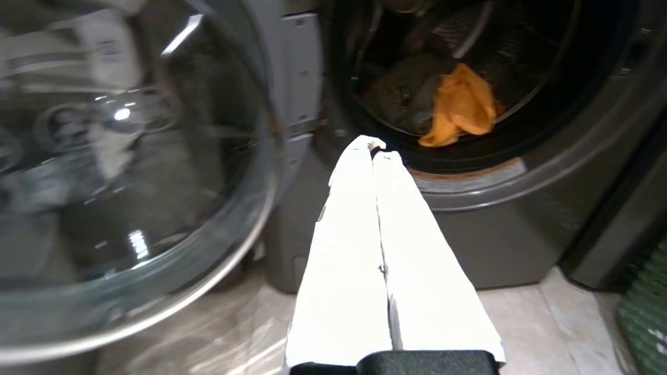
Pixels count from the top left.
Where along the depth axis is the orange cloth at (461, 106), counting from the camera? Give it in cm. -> 74.4cm.
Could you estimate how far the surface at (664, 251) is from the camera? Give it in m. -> 0.736m.
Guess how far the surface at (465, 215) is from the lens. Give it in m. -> 0.741m.
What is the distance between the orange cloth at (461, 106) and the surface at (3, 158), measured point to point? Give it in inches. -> 26.7in.
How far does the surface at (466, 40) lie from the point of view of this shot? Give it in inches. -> 42.8in.
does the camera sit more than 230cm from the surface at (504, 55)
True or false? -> False.
